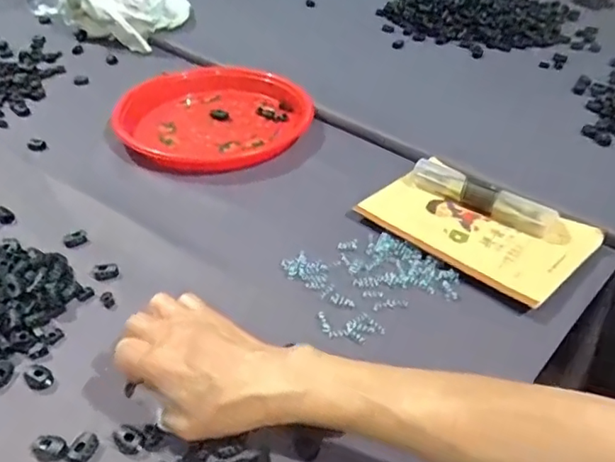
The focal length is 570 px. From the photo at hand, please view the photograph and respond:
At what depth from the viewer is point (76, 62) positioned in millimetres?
951

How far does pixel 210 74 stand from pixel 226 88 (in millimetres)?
35

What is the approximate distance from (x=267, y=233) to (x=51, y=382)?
233 mm

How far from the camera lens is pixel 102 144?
0.751m

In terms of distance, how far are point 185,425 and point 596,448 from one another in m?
0.236

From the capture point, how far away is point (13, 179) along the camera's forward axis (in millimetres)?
671

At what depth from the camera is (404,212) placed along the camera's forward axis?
59.7 centimetres

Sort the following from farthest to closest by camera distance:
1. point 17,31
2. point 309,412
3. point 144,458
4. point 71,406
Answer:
point 17,31 → point 71,406 → point 144,458 → point 309,412

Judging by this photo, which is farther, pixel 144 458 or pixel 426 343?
pixel 426 343

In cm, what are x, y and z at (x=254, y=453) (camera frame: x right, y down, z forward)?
(-3.6, 15.3, 39.1)

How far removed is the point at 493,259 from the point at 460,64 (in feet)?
1.976

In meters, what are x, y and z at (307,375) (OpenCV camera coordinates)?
(0.000, 0.089, 0.351)

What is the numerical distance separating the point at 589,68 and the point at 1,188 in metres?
0.874

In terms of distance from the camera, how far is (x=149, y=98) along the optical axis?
0.774m

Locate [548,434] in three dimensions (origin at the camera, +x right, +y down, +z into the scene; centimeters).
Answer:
(13.2, 11.2, 31.3)

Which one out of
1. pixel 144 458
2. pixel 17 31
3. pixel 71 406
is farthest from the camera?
pixel 17 31

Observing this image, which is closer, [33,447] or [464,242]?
[33,447]

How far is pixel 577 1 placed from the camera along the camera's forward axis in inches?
45.27

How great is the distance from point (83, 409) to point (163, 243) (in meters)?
0.194

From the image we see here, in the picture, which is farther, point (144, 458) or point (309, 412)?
point (144, 458)

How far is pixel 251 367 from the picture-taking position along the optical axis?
0.355 m

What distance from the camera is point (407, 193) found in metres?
0.634

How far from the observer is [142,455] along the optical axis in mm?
392
